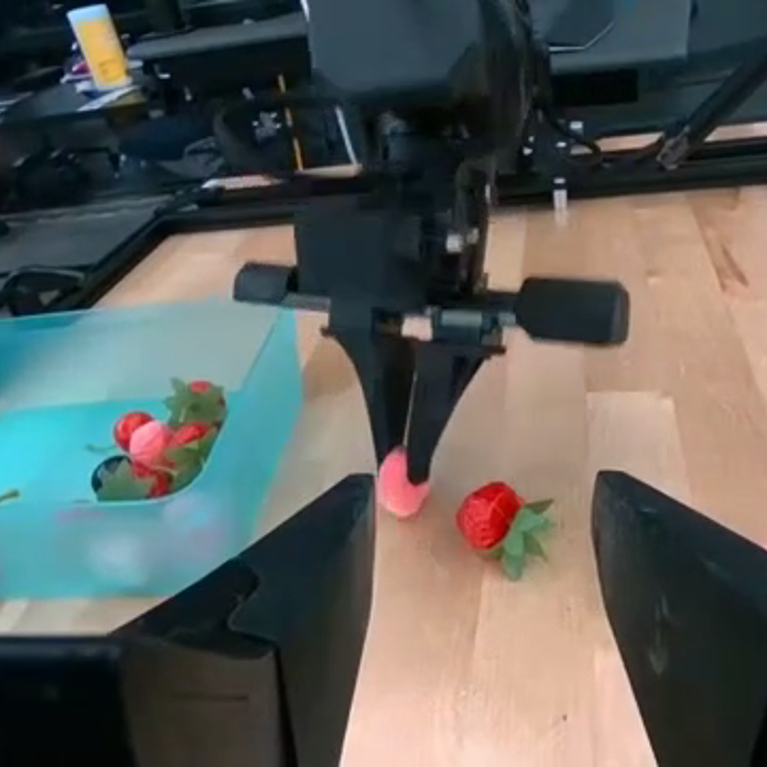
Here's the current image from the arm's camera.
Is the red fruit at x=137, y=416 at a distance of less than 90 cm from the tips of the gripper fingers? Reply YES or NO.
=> YES
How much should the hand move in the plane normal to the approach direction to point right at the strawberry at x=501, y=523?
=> The sideways and vertical offset from the gripper's axis to the strawberry at x=501, y=523 is 2.6 cm to the right and 10.4 cm down.
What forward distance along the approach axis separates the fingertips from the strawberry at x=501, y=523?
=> Depth-wise, along the approach, the strawberry at x=501, y=523 lies in front of the fingers by 17.1 cm.
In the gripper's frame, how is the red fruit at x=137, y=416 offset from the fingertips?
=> The hand-frame displacement from the fingertips to the red fruit at x=137, y=416 is 18.2 cm to the left, 10.2 cm down and 29.0 cm forward.
